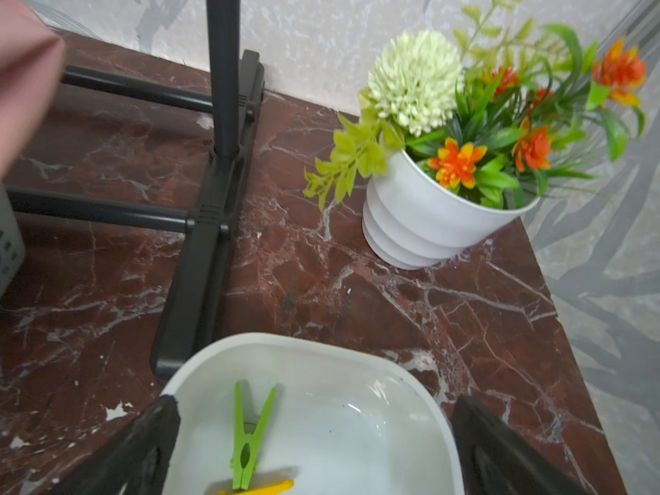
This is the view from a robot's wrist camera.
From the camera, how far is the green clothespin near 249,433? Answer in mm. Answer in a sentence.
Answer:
Measured from the camera, the green clothespin near 249,433 is 184 millimetres away.
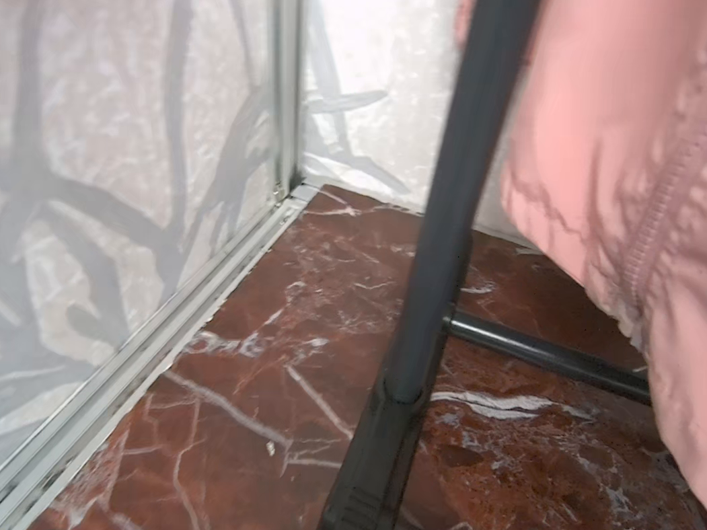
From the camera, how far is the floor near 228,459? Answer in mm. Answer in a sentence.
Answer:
Measured from the camera, the floor near 228,459 is 269 millimetres away.
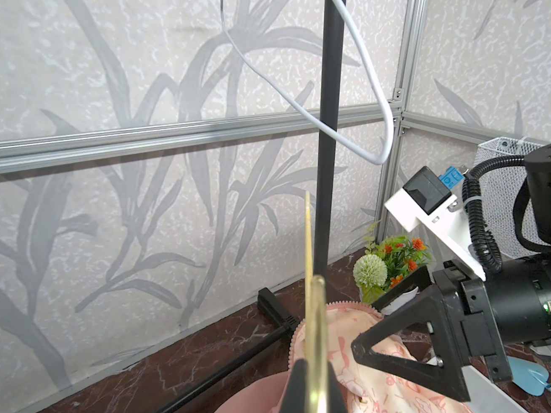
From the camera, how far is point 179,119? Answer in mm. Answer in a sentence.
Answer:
Measured from the camera, point 179,119 is 497 millimetres away.
